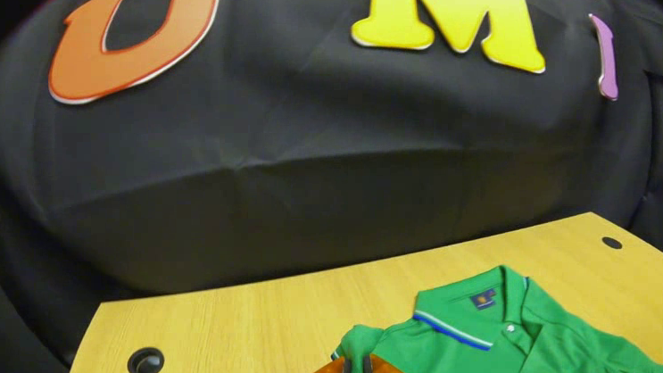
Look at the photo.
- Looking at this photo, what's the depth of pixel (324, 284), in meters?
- The camera is 0.362 meters from pixel (324, 284).
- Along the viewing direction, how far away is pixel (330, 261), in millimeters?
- Somewhere near 406 millimeters.
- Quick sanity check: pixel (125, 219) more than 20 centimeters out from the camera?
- Yes.
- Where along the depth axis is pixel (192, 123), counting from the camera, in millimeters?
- Approximately 315 millimeters.
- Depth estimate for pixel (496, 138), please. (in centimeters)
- Pixel (496, 138) sits about 39.1 centimeters away.
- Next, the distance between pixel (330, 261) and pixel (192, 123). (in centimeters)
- About 29.0 centimeters, straight-line.
